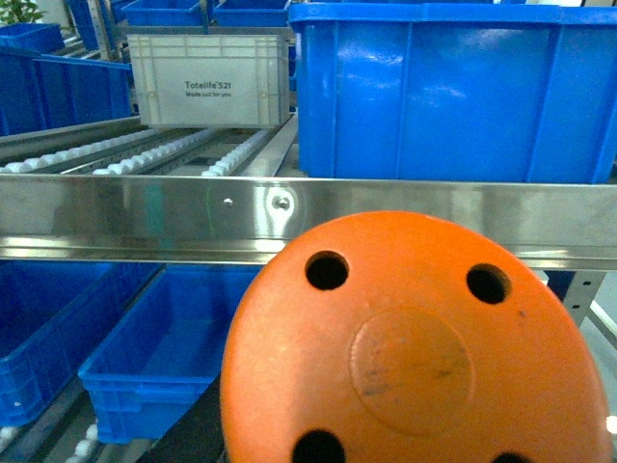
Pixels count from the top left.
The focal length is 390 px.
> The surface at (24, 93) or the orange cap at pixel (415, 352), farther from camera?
surface at (24, 93)
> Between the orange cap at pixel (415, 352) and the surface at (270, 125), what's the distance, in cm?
102.6
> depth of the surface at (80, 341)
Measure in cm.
92.8
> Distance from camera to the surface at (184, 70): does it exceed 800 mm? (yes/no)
Yes.
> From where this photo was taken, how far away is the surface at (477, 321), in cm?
7.2
